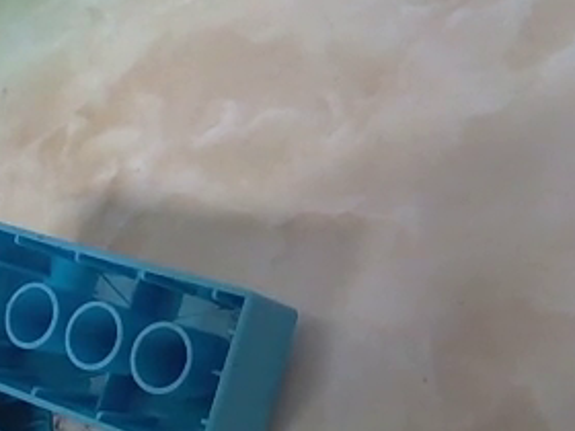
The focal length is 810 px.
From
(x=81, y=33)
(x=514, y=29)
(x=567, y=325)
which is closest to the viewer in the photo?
(x=567, y=325)

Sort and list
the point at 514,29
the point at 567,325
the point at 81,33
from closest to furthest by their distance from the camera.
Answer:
the point at 567,325 → the point at 514,29 → the point at 81,33

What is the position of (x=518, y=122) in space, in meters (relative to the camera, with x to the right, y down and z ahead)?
(0.044, -0.017, 0.152)

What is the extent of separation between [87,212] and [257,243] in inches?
1.80

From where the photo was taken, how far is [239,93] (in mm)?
182

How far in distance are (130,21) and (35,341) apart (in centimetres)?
8.3

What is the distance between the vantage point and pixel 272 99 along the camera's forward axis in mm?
178

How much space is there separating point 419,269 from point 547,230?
0.081ft

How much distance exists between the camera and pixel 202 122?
18.4 centimetres

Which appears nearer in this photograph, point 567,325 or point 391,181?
point 567,325

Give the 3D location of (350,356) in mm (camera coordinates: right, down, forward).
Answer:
(12, 27, 153)

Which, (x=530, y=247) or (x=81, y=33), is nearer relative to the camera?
(x=530, y=247)

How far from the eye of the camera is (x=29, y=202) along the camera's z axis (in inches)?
7.88

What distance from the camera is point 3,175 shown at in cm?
20.6

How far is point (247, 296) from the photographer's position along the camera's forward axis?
5.48 inches

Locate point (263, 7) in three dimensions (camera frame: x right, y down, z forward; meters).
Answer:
(-0.005, -0.045, 0.185)

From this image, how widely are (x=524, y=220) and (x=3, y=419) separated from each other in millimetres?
113

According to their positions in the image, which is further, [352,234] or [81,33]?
[81,33]

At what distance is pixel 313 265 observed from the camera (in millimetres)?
162

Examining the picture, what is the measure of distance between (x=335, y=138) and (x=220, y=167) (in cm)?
2.7

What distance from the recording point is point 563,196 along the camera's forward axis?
14.4 centimetres

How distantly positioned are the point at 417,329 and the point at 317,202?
3.4cm

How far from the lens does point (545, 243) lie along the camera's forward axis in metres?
0.143
